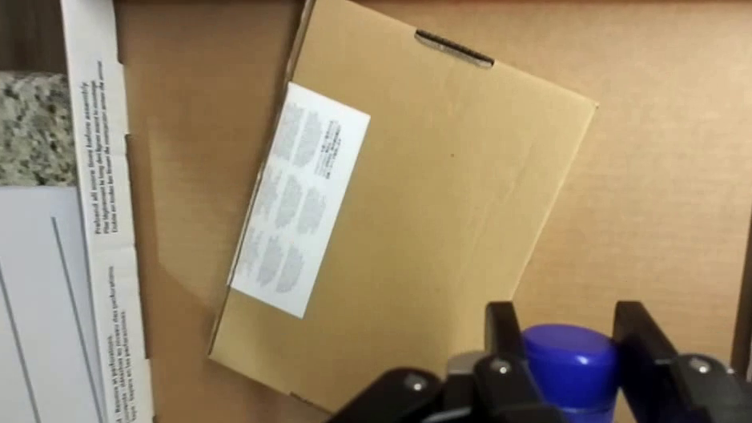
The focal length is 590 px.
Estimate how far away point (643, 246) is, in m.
0.336
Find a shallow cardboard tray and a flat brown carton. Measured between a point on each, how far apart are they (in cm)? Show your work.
Shallow cardboard tray: at (669, 183), depth ≈ 32.6 cm
Flat brown carton: at (428, 183), depth ≈ 32.3 cm
Offset across the image ≈ 13.3 cm
Depth offset = 32.6 - 32.3 = 0.3 cm
Straight-line distance = √(offset across the image² + depth offset²) = √(13.3² + 0.3²) = 13.3 cm
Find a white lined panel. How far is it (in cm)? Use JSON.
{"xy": [20, 384], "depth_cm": 33.7}
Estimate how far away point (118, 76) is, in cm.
36.7
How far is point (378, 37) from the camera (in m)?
0.311
